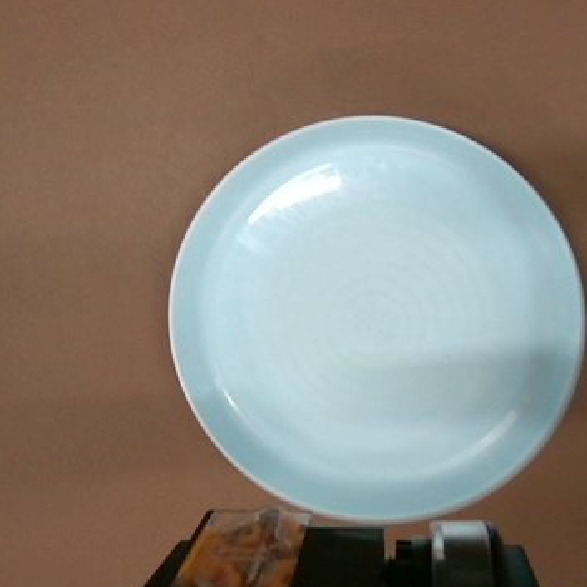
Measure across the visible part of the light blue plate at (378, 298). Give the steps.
Physical span ≈ 18.5 cm
Edge pixels: (170, 319), (584, 319)
Span in the image = 584 − 170 = 414 px
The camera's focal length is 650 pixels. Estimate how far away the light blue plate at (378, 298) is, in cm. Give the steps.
Depth = focal length × physical span / span in the image = 650 × 18.5 / 414 = 29.0 cm
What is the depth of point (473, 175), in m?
0.272
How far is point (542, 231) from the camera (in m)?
0.276
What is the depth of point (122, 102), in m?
0.285
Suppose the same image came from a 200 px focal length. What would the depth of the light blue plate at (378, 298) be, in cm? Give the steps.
Depth = focal length × physical span / span in the image = 200 × 18.5 / 414 = 8.9 cm
